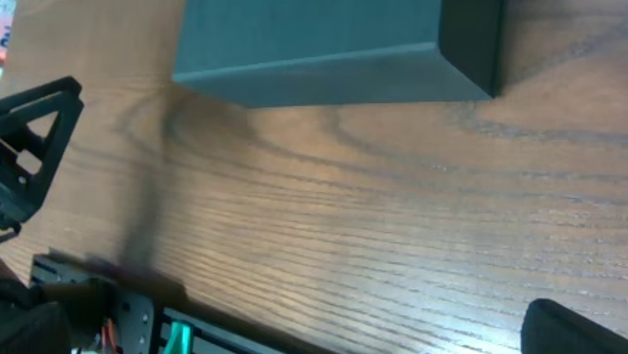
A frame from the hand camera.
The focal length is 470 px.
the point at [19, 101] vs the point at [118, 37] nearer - The point at [19, 101].
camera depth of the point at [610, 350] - 74 mm.
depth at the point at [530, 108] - 255 mm.
